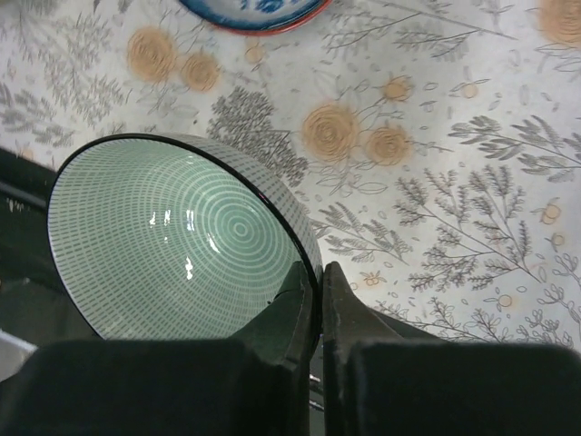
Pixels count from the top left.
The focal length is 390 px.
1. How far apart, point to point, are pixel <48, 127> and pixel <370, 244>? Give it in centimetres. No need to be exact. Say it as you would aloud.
Twenty-seven centimetres.
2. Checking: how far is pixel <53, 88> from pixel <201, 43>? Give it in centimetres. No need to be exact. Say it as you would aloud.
Thirteen centimetres.
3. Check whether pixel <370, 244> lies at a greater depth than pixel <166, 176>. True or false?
True.
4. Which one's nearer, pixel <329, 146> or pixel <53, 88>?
Pixel <329, 146>.
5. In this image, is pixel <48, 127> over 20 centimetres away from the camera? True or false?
True.
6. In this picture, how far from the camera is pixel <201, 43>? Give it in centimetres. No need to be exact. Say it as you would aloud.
Twenty-nine centimetres.
